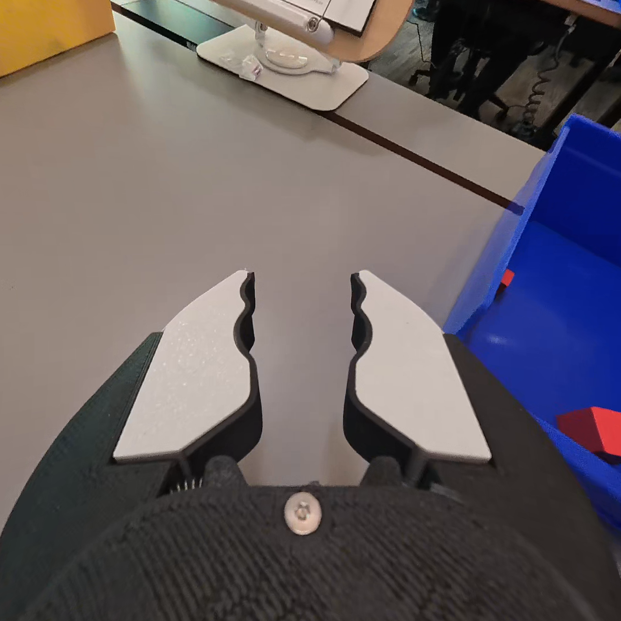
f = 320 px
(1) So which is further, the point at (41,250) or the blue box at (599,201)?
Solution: blue box at (599,201)
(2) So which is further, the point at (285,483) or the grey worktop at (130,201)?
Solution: grey worktop at (130,201)
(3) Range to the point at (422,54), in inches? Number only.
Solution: 95.0
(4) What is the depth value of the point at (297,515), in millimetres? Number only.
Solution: 54
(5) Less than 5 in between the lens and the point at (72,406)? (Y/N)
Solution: N.
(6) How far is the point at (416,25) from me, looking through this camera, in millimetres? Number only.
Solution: 2706
